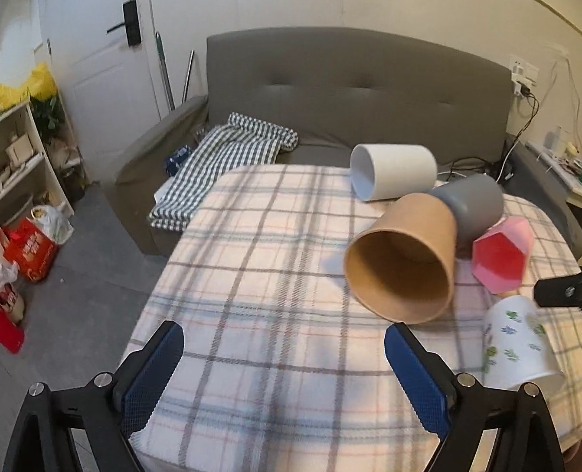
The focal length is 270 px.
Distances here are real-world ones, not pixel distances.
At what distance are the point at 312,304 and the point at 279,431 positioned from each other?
112 mm

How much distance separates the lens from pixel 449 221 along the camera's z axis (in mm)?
202

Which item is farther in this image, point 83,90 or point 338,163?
point 83,90

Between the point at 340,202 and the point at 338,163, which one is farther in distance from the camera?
the point at 338,163

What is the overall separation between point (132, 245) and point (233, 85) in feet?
2.64

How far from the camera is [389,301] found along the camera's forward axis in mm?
221

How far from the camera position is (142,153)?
2.261 feet

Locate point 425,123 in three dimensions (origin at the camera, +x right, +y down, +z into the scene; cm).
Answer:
(48.2, -41.0, 81.0)

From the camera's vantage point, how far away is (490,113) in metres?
0.71

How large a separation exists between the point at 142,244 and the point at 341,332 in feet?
2.60

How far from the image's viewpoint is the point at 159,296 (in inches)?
9.09

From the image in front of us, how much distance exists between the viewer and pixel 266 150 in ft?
2.55

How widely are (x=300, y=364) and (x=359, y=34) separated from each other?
96.0 centimetres

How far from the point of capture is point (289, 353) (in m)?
0.19

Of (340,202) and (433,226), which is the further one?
(340,202)

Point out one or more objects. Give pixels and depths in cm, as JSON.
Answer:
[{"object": "brown paper cup", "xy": [407, 258], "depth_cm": 25.6}, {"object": "plain white cup", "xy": [393, 172], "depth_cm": 29.5}, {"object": "grey sofa", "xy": [354, 81], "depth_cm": 79.4}, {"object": "checked cloth", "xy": [224, 159], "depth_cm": 75.6}, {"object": "grey cup", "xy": [472, 211], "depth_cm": 23.2}, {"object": "pink faceted cup", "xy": [504, 258], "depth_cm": 21.0}]

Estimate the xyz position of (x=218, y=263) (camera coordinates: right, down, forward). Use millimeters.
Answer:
(-73, 27, 261)

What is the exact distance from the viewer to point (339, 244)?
0.28 m
